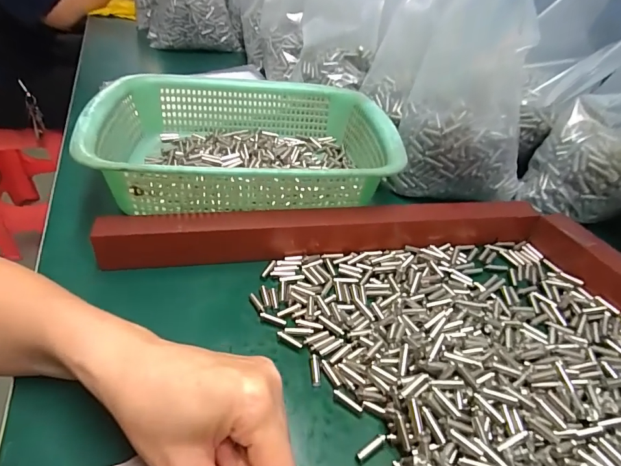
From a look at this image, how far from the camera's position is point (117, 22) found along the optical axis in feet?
3.155

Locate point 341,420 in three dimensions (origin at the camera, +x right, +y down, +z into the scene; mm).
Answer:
(20, 118, 249)

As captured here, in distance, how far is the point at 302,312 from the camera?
305 millimetres

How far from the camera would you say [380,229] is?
354 millimetres

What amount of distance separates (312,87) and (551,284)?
0.349 m

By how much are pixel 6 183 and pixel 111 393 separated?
5.836 feet

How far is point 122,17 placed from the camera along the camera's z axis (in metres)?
0.963

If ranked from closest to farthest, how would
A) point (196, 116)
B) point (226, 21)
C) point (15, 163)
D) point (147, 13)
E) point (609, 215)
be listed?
point (609, 215)
point (196, 116)
point (226, 21)
point (147, 13)
point (15, 163)

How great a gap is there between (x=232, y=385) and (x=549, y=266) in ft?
1.047

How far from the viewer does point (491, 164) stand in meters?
0.403

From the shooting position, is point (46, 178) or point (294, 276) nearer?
point (294, 276)

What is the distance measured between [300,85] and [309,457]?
0.419 m

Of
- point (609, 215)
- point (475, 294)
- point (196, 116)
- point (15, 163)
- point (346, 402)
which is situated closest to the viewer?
point (346, 402)

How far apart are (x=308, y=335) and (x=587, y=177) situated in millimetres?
313

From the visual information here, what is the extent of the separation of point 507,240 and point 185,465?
344 mm

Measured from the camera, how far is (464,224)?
37.8cm

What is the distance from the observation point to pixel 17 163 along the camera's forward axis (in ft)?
4.976

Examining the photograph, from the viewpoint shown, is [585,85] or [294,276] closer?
[294,276]

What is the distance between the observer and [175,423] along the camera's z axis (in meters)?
0.180

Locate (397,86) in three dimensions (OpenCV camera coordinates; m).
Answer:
(0.108, -0.183, 0.492)

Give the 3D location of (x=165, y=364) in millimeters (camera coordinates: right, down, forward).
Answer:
(-72, 65, 195)

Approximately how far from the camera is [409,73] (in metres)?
0.470

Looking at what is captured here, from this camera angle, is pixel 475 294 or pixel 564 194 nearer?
pixel 475 294
